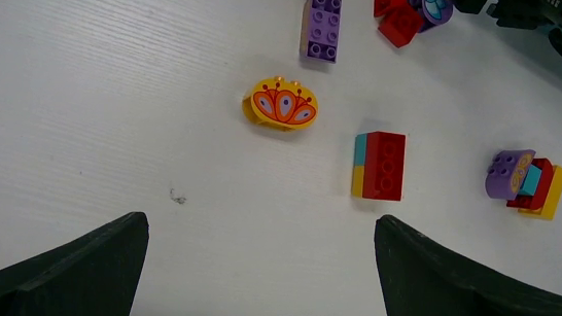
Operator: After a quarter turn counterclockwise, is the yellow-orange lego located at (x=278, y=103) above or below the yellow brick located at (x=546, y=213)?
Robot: below
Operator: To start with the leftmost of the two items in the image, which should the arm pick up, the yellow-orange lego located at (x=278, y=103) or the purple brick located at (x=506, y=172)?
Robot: the yellow-orange lego
